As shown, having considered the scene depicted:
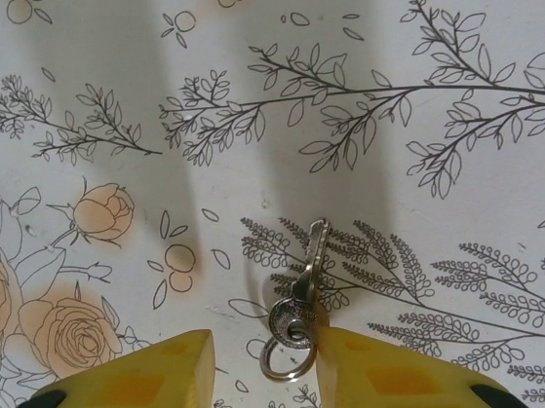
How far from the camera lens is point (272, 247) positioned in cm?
10.0

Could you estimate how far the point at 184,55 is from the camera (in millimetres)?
102

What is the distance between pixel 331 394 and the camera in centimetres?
7.8

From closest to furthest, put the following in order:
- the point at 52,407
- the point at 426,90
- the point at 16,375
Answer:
the point at 52,407
the point at 426,90
the point at 16,375

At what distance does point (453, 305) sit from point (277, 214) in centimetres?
4.9

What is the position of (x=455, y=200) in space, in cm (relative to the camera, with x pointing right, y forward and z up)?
(4.4, 9.3, 0.1)

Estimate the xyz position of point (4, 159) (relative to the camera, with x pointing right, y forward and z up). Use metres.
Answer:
(-0.081, 0.112, 0.014)

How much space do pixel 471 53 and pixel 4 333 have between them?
152 millimetres

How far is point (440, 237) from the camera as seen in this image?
0.09 m

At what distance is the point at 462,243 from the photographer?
9.3 cm

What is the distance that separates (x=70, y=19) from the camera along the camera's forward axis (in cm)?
10.7

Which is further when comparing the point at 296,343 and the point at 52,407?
the point at 296,343

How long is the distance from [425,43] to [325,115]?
0.096 ft

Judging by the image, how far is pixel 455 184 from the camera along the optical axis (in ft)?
0.30

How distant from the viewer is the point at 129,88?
105mm

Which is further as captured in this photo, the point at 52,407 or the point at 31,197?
the point at 31,197

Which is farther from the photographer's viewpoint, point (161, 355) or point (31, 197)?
point (31, 197)

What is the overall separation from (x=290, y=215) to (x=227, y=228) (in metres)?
0.02

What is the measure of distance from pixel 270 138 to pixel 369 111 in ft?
0.08

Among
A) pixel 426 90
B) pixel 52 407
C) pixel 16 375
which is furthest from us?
pixel 16 375

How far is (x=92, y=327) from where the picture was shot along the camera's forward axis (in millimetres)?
109

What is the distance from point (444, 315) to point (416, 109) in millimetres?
51

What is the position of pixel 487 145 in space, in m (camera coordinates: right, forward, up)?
(0.051, 0.091, 0.014)
